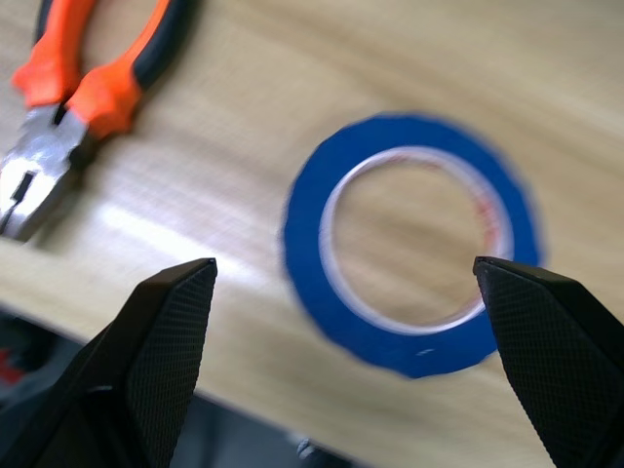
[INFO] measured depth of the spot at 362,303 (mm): 166
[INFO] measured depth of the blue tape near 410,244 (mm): 174
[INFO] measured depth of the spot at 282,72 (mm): 178
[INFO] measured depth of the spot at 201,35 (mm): 176
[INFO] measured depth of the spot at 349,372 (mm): 164
